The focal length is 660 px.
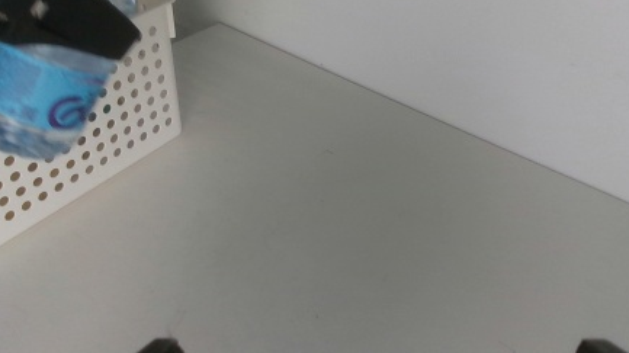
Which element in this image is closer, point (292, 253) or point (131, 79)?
point (292, 253)

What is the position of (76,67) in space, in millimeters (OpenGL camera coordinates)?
(-129, 59, -368)

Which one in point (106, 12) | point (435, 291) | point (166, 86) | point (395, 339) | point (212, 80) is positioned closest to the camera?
point (106, 12)

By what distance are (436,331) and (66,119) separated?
0.298 metres

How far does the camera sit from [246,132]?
0.713 m

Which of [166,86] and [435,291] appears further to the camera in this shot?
[166,86]

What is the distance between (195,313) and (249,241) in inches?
3.40

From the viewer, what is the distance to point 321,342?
0.491 m

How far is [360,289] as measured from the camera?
0.529 meters

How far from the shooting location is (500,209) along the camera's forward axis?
23.50 inches

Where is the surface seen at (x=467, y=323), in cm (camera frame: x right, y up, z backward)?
(11.7, -11.3, -49.7)

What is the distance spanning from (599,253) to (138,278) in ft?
1.273

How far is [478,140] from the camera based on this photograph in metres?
0.683

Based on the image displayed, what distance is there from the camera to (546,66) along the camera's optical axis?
0.582 m

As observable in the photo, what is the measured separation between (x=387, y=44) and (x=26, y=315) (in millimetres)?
429

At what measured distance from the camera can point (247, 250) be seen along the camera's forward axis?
0.572m

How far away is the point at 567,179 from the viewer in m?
0.625

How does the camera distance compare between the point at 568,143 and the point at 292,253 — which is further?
the point at 568,143

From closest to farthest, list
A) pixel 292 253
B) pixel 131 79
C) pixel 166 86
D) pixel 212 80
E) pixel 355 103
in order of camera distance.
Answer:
pixel 292 253 → pixel 131 79 → pixel 166 86 → pixel 355 103 → pixel 212 80

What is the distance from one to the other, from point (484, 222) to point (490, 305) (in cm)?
9.7

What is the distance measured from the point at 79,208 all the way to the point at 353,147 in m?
0.272

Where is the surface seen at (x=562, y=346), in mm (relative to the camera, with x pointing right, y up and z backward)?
(184, -126, -475)

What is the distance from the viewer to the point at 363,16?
0.704 m
